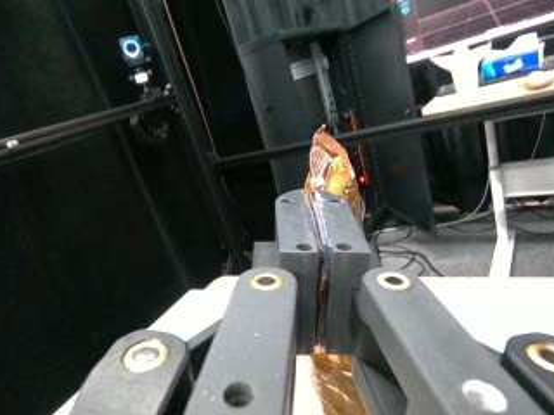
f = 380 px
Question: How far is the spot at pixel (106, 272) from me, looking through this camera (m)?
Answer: 1.217 m

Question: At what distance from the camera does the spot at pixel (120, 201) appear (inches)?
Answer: 50.5 in

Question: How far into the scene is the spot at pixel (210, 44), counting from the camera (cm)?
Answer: 141.9 cm

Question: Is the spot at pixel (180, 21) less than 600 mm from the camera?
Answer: no

